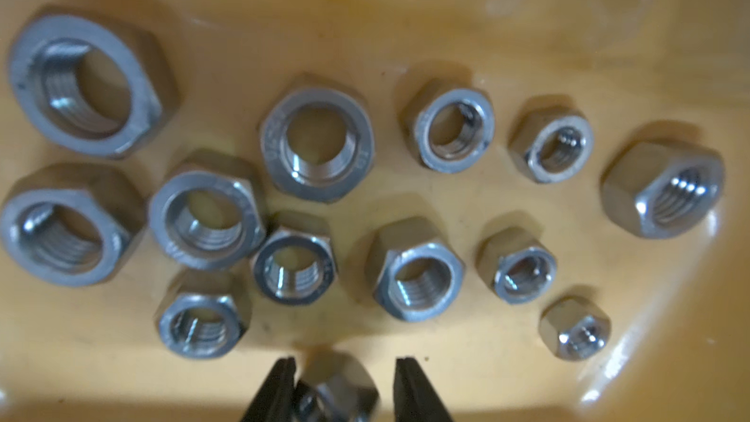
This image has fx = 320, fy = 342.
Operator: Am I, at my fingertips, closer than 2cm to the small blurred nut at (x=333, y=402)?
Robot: Yes
